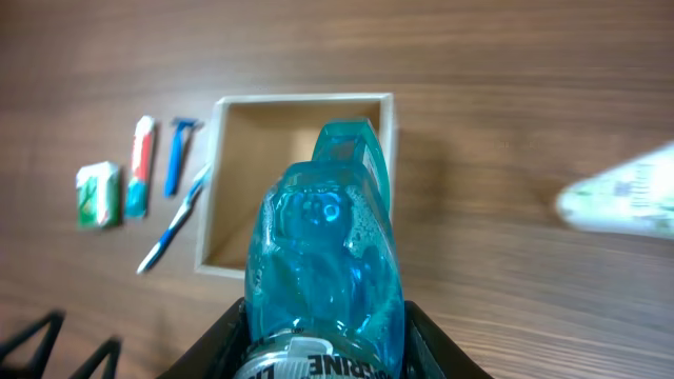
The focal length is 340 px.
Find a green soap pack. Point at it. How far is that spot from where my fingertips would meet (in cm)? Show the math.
Where the fingertips would meet: pixel (333, 313), depth ≈ 9.5 cm
Green soap pack: pixel (97, 180), depth ≈ 49.5 cm
Ahead = object depth − fingertip depth = 49.5 − 9.5 = 40.0 cm
Right of the fingertips ≈ -34.6 cm
Down from the fingertips ≈ -4.6 cm
Straight-line distance = √(ahead² + right² + down²) = √(40.0² + (-34.6)² + (-4.6)²) = 53.1 cm
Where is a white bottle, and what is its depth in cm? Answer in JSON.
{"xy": [618, 201], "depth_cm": 25.2}
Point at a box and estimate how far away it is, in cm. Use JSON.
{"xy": [263, 127], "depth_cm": 45.7}
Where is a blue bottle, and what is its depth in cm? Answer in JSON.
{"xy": [323, 291], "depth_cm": 7.6}
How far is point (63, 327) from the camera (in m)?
0.507
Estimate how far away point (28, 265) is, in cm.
54.0
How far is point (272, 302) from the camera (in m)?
0.077
